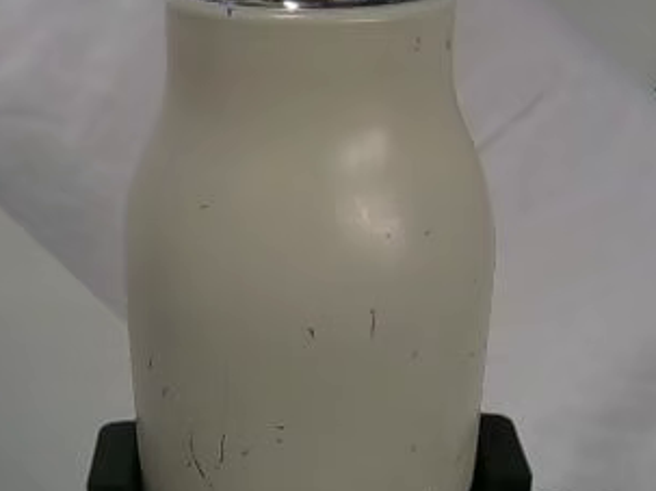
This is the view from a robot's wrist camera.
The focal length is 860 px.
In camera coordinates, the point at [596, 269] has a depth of 0.536 m.
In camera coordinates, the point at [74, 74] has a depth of 0.565 m.
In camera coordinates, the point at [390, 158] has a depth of 0.132 m.
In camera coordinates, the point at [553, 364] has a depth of 0.553 m.
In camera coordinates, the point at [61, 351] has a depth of 0.456 m.
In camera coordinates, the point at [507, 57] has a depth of 0.516 m.
